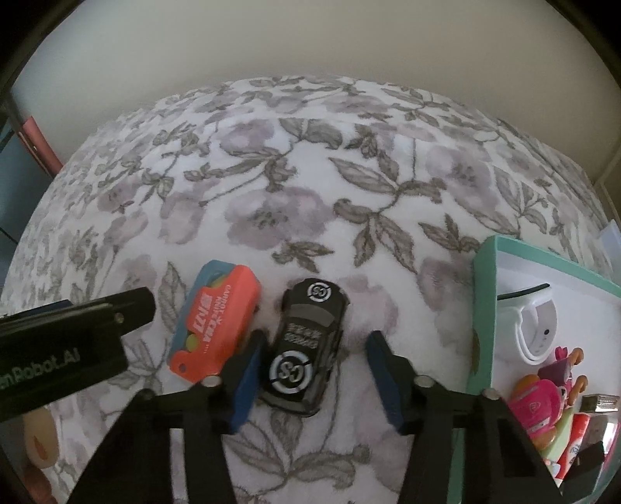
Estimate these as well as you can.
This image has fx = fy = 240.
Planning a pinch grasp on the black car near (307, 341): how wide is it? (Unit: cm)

2.9

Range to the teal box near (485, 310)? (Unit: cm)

10.4

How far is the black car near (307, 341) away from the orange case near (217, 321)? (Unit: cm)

4.7

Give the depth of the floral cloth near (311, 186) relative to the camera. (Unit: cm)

17.0

